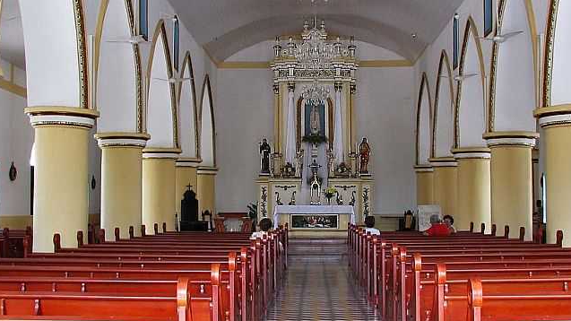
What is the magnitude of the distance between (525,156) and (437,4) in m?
5.94

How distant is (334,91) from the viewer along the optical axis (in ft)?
84.8

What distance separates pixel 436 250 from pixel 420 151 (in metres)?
16.0

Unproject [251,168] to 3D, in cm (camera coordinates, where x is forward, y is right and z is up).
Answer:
(2686, -115, -26)

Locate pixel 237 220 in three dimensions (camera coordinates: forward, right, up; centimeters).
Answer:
(2593, -156, -195)

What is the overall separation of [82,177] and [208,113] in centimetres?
1352

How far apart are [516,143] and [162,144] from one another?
8459 mm

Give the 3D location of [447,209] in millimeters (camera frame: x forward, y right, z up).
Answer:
(22237, 4575, -1377)

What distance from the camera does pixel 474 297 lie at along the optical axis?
3782 millimetres

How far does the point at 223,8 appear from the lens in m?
21.1

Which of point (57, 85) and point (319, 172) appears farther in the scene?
point (319, 172)

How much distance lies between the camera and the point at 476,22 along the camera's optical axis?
1696cm

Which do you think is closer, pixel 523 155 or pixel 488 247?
pixel 488 247

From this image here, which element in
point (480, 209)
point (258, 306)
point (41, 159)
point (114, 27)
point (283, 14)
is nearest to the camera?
point (258, 306)

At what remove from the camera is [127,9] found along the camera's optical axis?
1462 centimetres

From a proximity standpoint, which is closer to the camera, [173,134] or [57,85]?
[57,85]

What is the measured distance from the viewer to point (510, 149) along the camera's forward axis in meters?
14.9

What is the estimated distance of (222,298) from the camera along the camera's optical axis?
639cm

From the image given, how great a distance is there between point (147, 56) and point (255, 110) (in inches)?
433

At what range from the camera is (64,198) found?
38.2 ft

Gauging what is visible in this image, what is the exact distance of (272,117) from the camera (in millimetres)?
26860

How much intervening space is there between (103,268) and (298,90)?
19.4 meters

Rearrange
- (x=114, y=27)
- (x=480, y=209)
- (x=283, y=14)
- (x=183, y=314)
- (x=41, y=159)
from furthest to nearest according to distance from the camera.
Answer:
(x=283, y=14), (x=480, y=209), (x=114, y=27), (x=41, y=159), (x=183, y=314)
